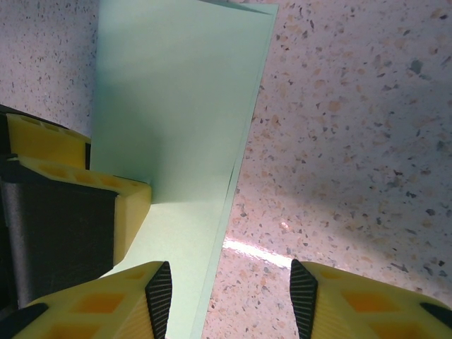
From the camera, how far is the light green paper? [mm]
144 millimetres
